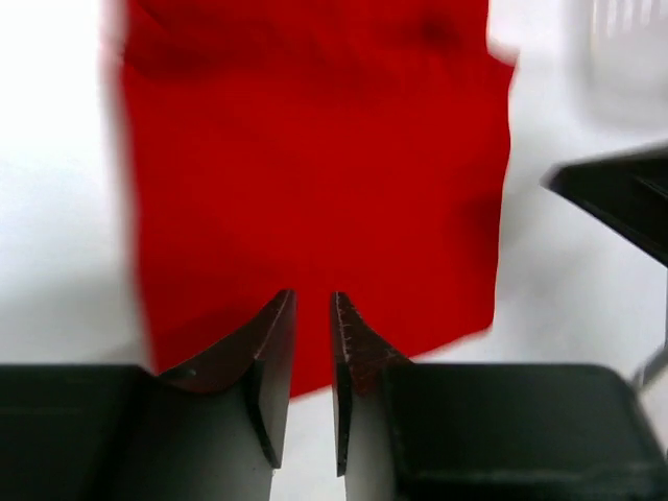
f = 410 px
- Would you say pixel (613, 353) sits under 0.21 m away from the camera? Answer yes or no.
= No.
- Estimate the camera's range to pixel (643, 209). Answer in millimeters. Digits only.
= 199
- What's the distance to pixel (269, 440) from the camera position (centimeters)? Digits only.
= 8.6
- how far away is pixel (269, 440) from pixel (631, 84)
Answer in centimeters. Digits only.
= 50.3
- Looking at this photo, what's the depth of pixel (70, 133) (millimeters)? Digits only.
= 158
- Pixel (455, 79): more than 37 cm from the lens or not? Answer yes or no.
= No.
